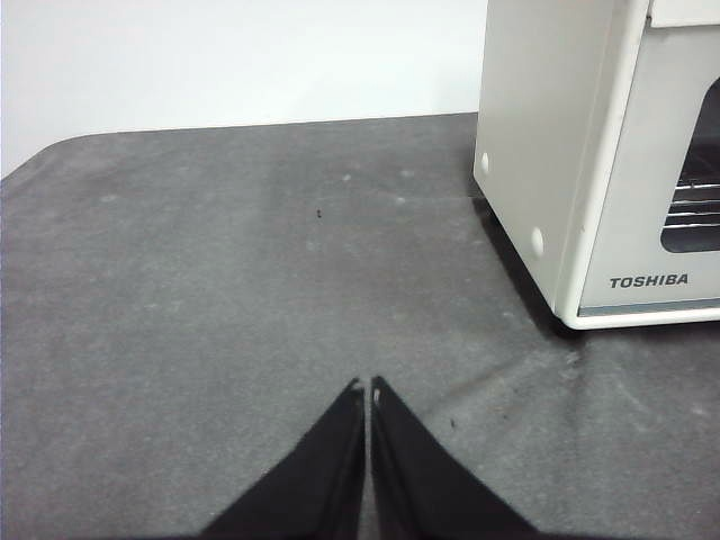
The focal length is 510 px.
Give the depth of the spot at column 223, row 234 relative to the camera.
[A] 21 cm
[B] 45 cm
B

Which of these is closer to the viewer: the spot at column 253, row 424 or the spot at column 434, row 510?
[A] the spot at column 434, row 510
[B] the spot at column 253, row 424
A

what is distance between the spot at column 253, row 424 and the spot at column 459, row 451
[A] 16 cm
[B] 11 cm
B

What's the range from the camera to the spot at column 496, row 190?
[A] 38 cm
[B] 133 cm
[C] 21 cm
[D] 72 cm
A

